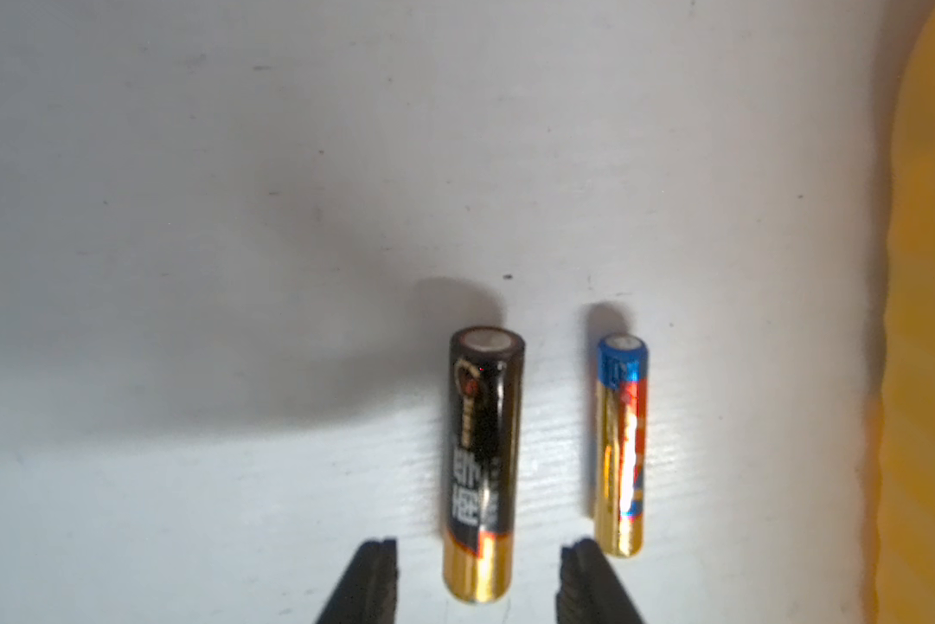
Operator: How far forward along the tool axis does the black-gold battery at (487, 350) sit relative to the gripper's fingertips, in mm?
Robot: 21
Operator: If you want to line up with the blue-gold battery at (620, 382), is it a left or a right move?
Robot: right
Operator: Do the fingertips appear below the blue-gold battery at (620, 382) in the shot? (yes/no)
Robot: Yes
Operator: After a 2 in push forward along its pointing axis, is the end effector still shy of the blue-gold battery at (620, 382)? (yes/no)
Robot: No
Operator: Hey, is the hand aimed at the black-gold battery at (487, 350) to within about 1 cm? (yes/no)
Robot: No
